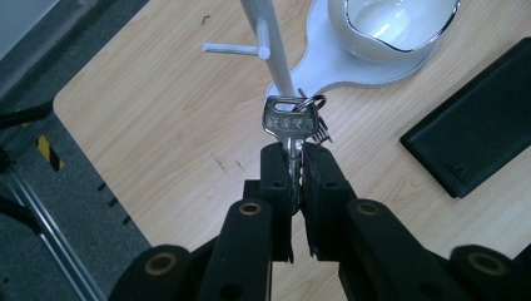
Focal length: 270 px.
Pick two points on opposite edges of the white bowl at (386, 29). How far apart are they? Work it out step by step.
True span ~ 11.0 cm
Edges: (335, 31), (443, 31)
Span in the image = 443 - 335 = 108 px
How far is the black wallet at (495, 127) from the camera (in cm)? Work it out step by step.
True span ~ 9.4 cm
Edges: (463, 86), (516, 154)
Span in the image = sqrt((516 - 463)**2 + (154 - 86)**2) = 86 px
Depth = focal length * true span / span in the image = 270 * 9.4 / 86 = 29.5 cm
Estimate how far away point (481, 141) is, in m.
0.308
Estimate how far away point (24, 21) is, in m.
1.145
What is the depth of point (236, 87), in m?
0.387
